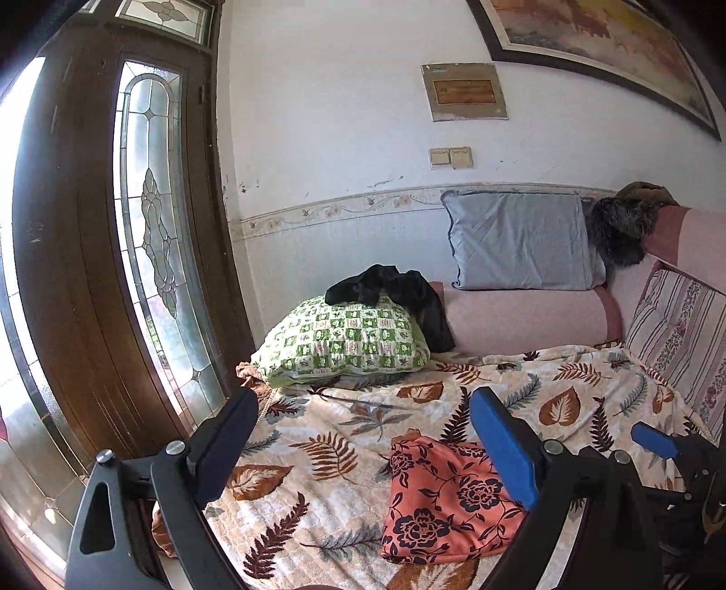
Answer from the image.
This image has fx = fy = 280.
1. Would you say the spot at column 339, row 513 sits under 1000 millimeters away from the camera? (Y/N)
Y.
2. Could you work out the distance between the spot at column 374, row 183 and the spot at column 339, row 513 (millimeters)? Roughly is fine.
1105
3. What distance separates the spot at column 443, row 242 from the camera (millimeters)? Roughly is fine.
1059
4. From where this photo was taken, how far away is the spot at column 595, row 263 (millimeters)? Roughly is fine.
800
